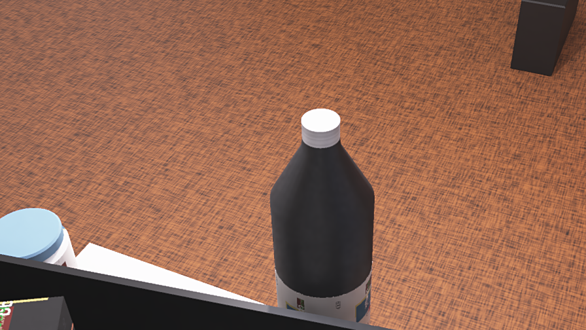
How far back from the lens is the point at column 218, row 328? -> Approximately 65.9 cm.
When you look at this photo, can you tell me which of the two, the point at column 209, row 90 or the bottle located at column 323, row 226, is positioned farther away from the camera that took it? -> The point at column 209, row 90 is farther.
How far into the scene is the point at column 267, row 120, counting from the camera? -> 220.4 cm or so.
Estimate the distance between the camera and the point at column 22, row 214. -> Looks like 77.4 cm.
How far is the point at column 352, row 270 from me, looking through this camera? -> The point at column 352, row 270 sits about 64.5 cm away.
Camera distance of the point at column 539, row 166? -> Close to 199.8 cm.
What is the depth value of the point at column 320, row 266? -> Maybe 63.3 cm.
